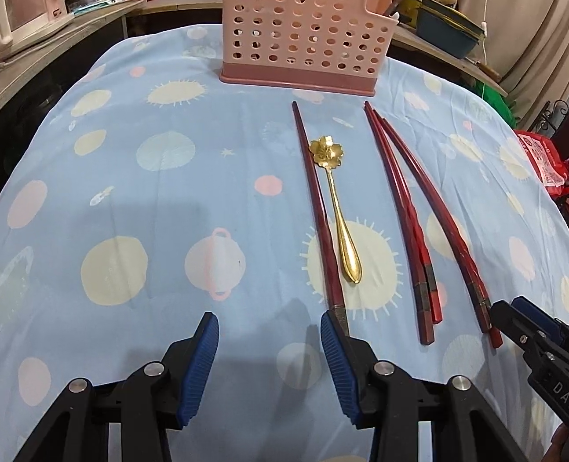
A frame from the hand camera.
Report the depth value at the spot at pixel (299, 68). about 25.4cm
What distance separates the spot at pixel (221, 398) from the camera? about 10.9cm
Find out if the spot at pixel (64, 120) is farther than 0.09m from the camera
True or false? true
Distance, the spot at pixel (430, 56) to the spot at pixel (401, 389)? about 90.4cm
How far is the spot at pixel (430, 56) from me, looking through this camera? about 61.2cm
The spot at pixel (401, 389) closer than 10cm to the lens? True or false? true
